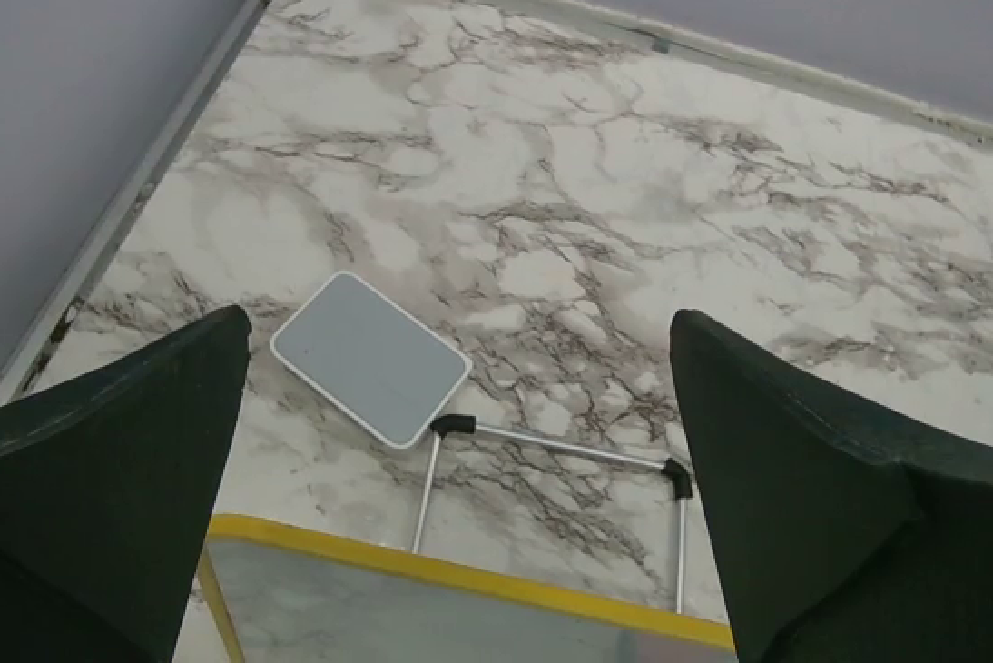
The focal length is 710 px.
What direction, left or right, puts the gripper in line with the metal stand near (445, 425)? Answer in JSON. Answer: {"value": "left"}
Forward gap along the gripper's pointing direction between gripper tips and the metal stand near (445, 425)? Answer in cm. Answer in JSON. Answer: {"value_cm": 9.8}
